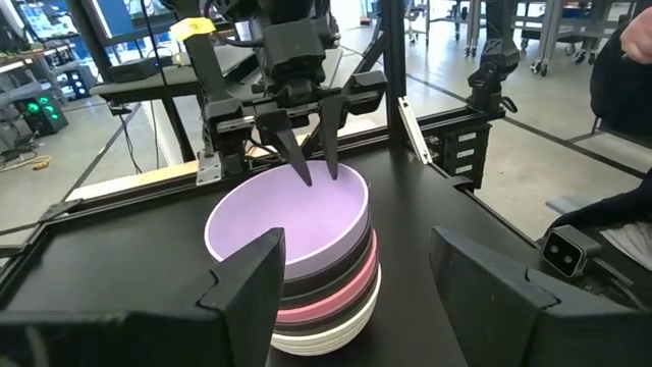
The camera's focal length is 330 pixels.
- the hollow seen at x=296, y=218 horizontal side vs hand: left
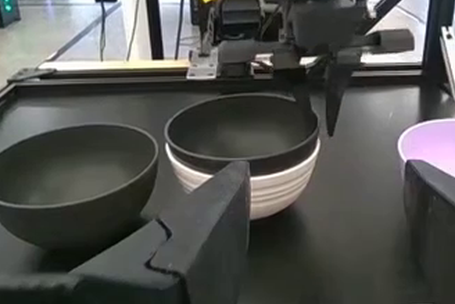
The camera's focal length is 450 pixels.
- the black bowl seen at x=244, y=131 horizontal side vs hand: left
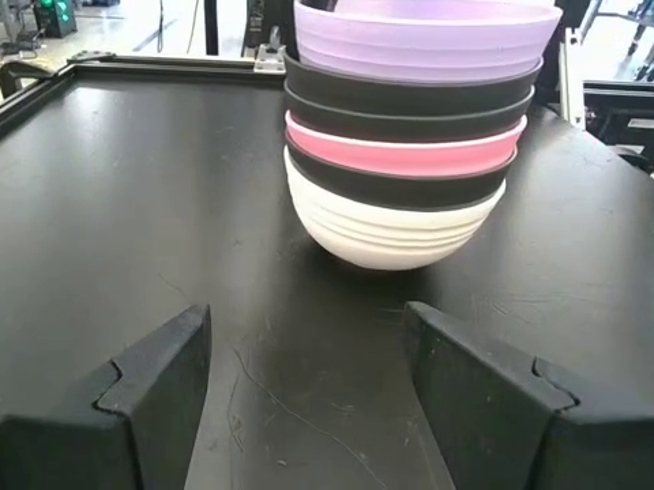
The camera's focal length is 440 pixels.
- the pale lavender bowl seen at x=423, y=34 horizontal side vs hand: right
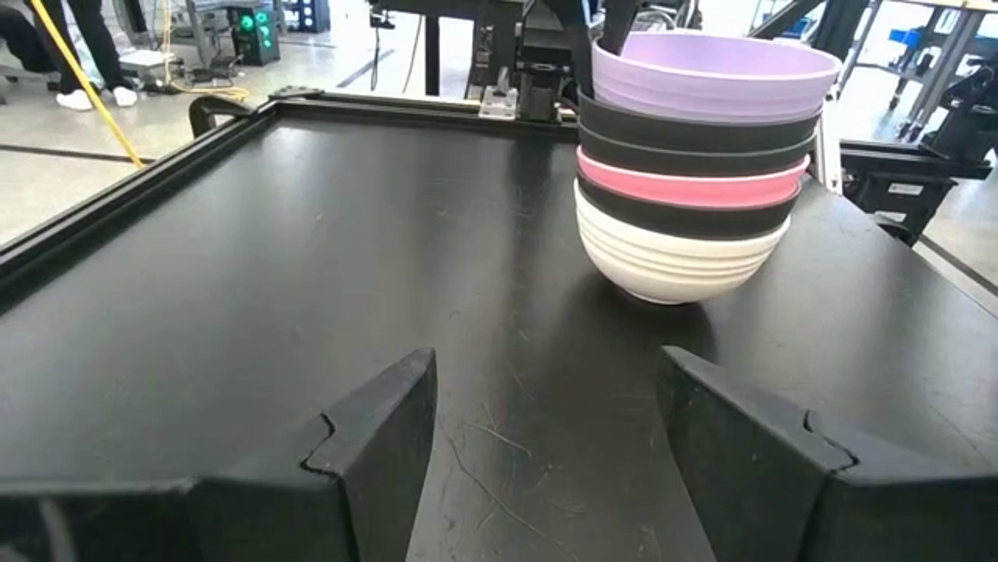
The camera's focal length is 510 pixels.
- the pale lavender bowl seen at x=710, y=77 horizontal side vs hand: right
